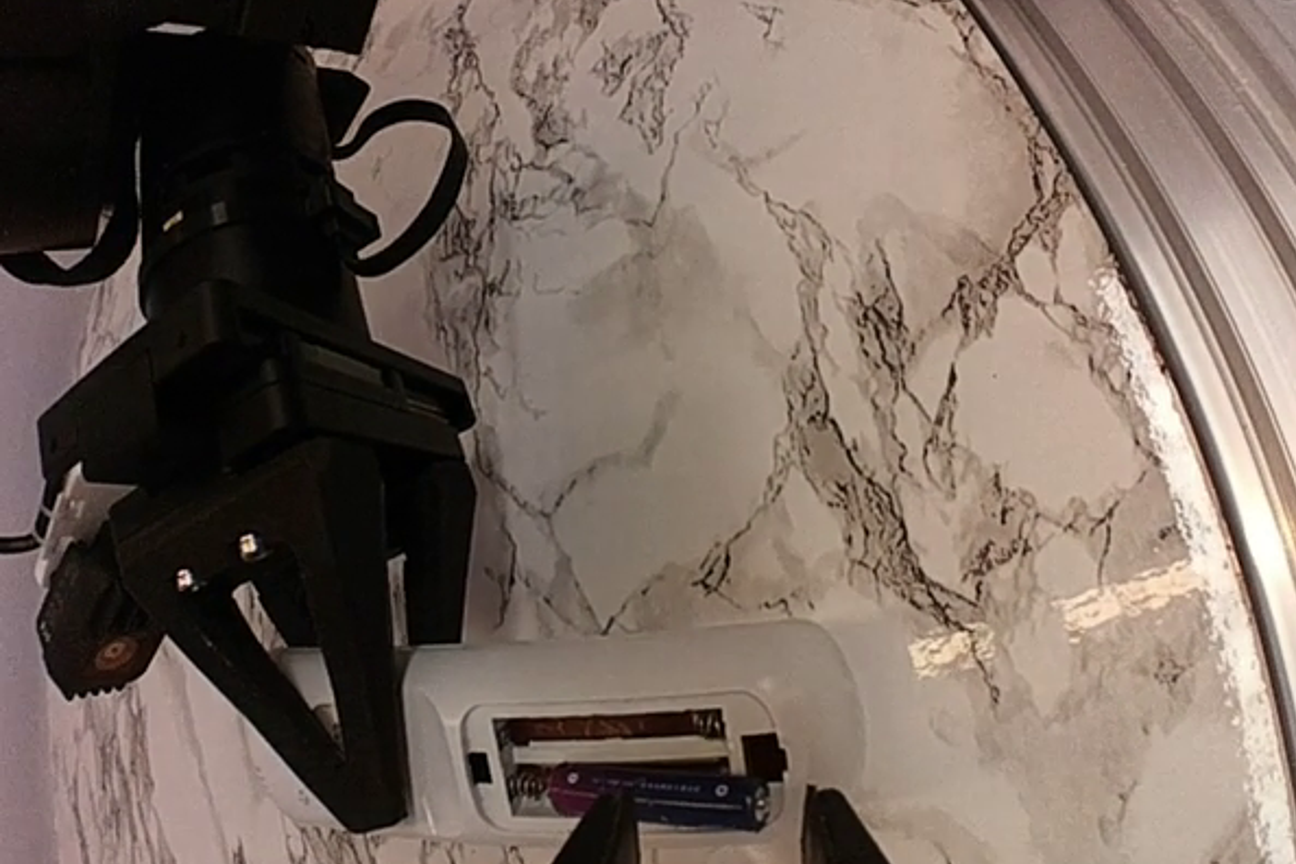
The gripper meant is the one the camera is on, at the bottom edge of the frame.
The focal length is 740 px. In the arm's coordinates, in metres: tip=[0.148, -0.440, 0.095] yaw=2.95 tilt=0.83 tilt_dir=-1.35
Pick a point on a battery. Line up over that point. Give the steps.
Battery: pixel (670, 797)
Spot straight below the gripper: (796, 789)
Error right in the picture ≈ -0.022 m
Error up in the picture ≈ -0.001 m
Picture right, in the arm's axes = (cos(yaw), sin(yaw)) = (cos(2.95), sin(2.95)) = (-0.982, 0.190)
Picture up, in the arm's axes = (-sin(yaw), cos(yaw)) = (-0.190, -0.982)
Move = error right × picture right + error up × picture up = -0.022 × (-0.982, 0.190) + (-0.001) × (-0.190, -0.982) = (0.022, -0.003) m
New position = tip + move = (0.148, -0.440) + (0.022, -0.003) = (0.170, -0.443) m
Length of the move = √(0.022² + (-0.003)²) = 0.022 m
Lined up before moving (within 0.02 m)? 0.022 ≥ 0.02, so no
